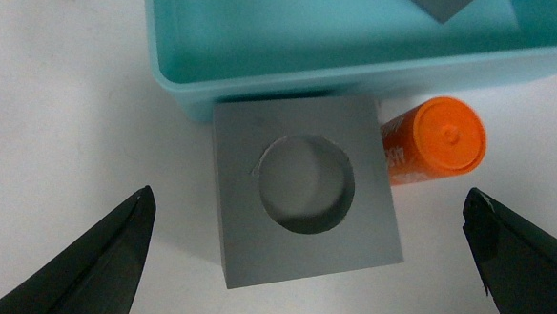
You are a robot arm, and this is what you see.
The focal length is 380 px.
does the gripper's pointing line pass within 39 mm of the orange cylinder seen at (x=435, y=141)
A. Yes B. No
B.
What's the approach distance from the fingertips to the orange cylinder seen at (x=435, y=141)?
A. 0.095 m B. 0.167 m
A.
